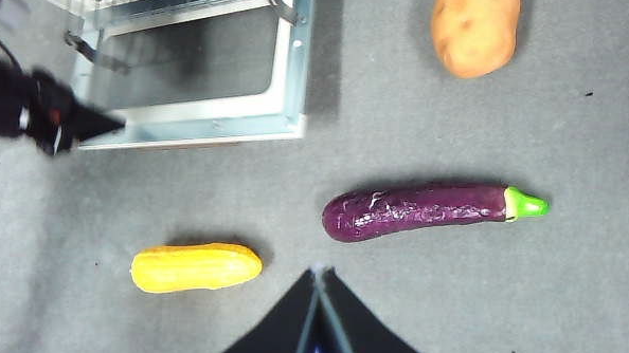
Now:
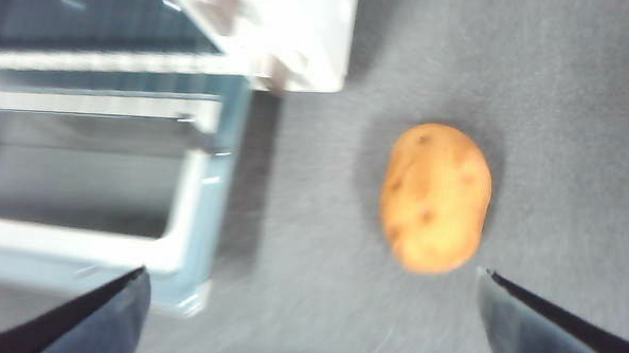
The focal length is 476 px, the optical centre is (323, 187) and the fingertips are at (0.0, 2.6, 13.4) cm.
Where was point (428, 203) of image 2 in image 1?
[466, 13]
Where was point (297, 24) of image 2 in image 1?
out of view
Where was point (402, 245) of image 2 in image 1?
[450, 53]
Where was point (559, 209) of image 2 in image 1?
[583, 15]
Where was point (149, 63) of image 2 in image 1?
out of view
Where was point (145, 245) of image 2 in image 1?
[254, 99]
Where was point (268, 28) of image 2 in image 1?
out of view
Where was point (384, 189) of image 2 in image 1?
[432, 18]
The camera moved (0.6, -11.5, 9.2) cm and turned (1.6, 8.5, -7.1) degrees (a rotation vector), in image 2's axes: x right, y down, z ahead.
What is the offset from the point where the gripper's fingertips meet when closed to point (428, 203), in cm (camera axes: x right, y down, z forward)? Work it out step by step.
Same point in image 1: (466, 13)
Lens distortion: small
Corrected for the turn = (466, 13) rotated by (-1.6, -8.5, 7.1) degrees = (409, 48)
Shift in y = 48 − 203 = -155 px
Pixels from centre = 48 − 187 = -139 px
Depth = (focal length × move down − pixels from centre × move ahead) / shift = (476 × (-11.5) − (-139) × 9.2) / (-155) = (-5474 − (-1278.8)) / (-155) = -4195.2 / (-155) = 27.1 cm
Right of the camera = (x − centre x) × depth / focal length = (428 − 323) × 27.1 / 476 = 6.0 cm
Down from the camera = (y − centre y) × depth / focal length = (203 − 187) × 27.1 / 476 = 0.9 cm
From the fingertips = (right, down, depth) − fingertips = (6.0, 0.9, 27.1) − (0.0, 2.6, 13.4) = (6.0, -1.7, 13.7) cm
Between the fingers? no
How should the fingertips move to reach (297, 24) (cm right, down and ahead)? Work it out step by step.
Same point in image 1: out of view, so can't triangulate
Estimated depth ≈ 25.0 cm
Right of the camera = (x − centre x) × depth / focal length = (297 − 323) × 25.0 / 476 = -1.4 cm
Down from the camera = (y − centre y) × depth / focal length = (24 − 187) × 25.0 / 476 = -8.6 cm
From the fingertips = (right, down, depth) − fingertips = (-1.4, -8.6, 25.0) − (0.0, 2.6, 13.4) = (-1.4, -11.2, 11.6) cm
Between the fingers? no
